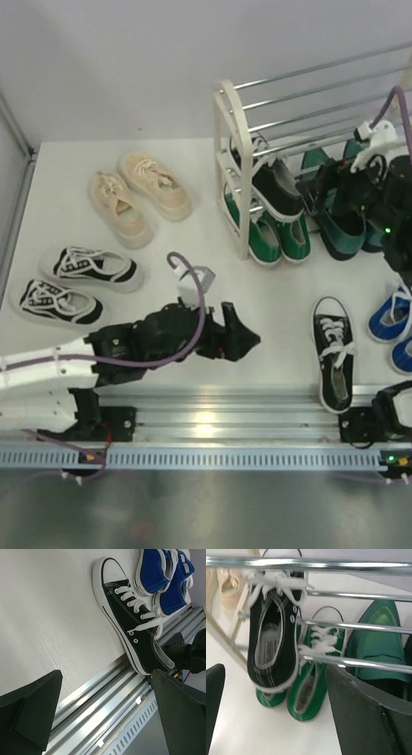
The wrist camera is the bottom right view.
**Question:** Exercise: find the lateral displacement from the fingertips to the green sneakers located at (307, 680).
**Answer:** 5.5 cm to the right

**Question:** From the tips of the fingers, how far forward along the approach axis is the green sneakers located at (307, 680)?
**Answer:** about 9.7 cm

